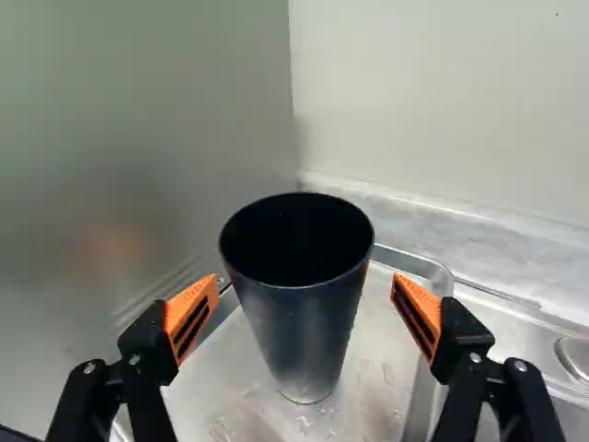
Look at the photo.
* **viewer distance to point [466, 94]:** 241 millimeters
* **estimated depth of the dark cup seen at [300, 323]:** 113 millimeters
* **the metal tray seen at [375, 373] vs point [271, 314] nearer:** point [271, 314]
